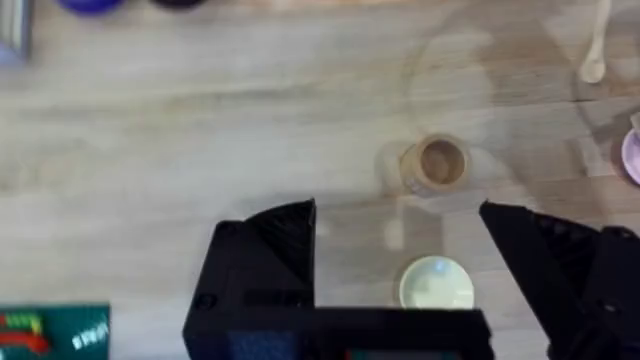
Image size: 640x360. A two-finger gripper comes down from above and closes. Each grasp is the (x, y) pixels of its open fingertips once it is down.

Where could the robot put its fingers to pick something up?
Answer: [[416, 133], [450, 201]]

